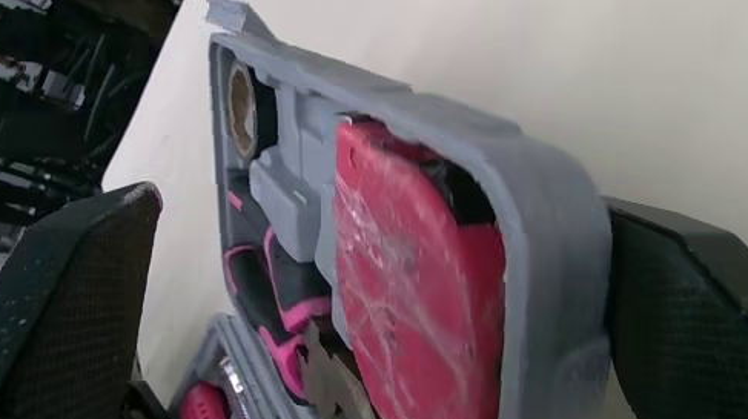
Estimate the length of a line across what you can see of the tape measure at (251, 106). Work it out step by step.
Actual span ≈ 2.5 cm
Edges: (249, 70), (255, 156)
Span in the image = √((255 − 249)² + (156 − 70)²) = 86 px
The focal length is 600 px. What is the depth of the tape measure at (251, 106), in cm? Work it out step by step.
Distance = focal length × actual span ÷ span in the image = 600 × 2.5 ÷ 86 = 17.4 cm
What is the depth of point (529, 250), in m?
0.069
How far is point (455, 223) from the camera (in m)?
0.077
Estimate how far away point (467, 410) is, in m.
0.079
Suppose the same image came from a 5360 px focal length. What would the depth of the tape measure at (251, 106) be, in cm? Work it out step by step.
Distance = focal length × actual span ÷ span in the image = 5360 × 2.5 ÷ 86 = 155.8 cm
